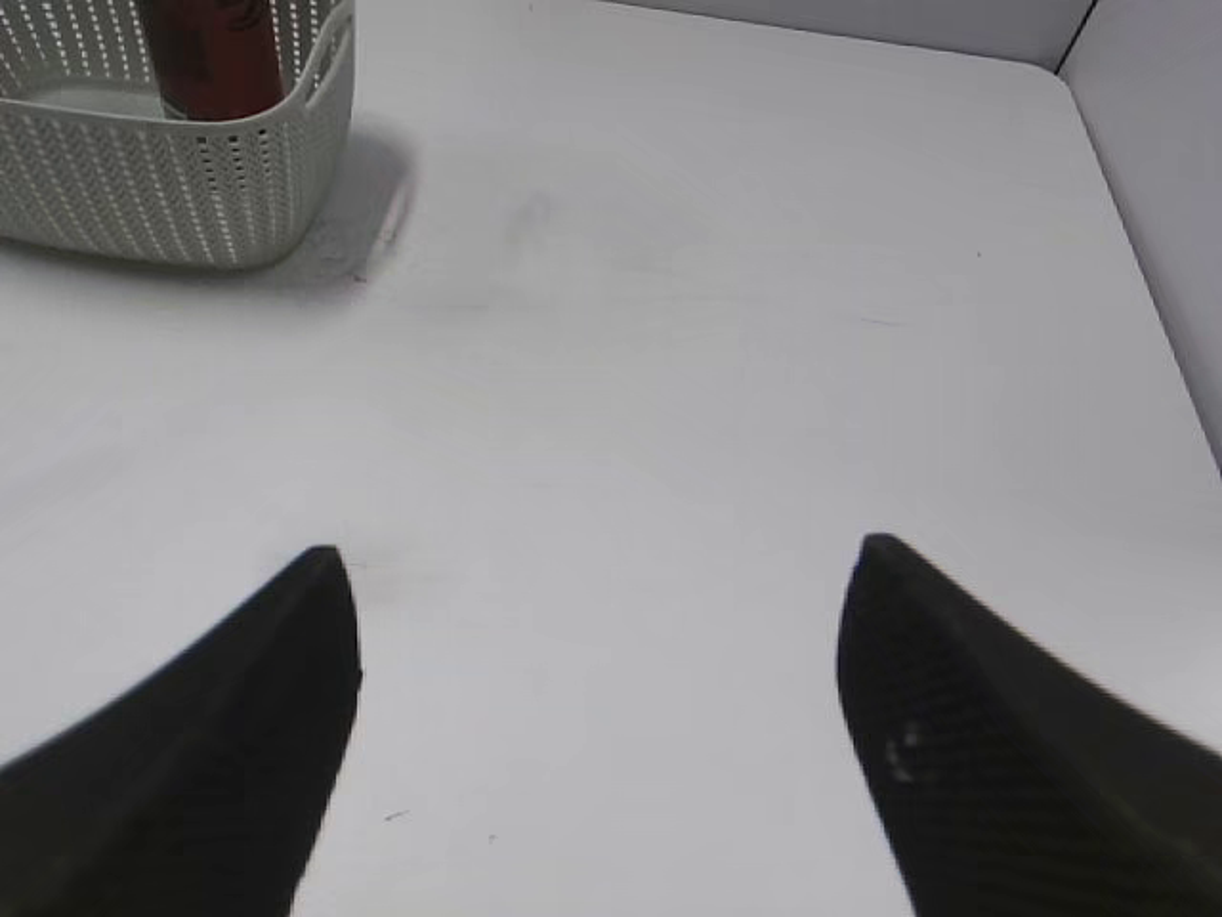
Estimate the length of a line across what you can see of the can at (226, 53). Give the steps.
Physical span ~ 5.2 cm
Edge pixels: (153, 65), (275, 46)
Span in pixels = sqrt((275 - 153)**2 + (65 - 46)**2) = 123 px
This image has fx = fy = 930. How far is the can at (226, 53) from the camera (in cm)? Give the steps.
Depth = focal length * physical span / span in pixels = 930 * 5.2 / 123 = 39.3 cm
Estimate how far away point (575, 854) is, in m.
0.30
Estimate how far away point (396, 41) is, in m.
0.58
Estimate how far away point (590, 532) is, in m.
0.37
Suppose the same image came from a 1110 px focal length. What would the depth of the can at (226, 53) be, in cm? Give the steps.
Depth = focal length * physical span / span in pixels = 1110 * 5.2 / 123 = 46.9 cm
